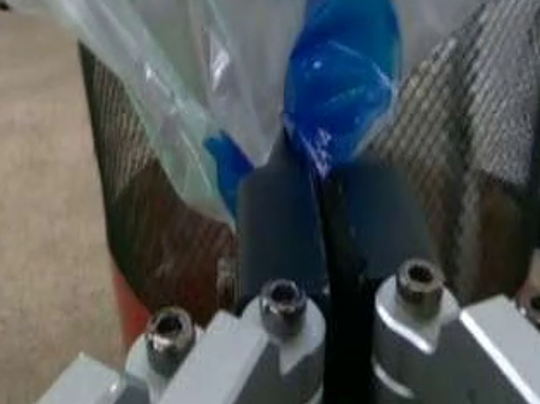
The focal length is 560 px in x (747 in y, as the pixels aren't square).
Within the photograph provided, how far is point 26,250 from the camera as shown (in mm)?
628

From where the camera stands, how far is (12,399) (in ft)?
1.441

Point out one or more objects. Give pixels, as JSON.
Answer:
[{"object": "trash bin", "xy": [463, 133]}]

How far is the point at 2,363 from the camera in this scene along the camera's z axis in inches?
18.61

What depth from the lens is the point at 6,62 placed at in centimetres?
139.1

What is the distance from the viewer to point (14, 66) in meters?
1.365
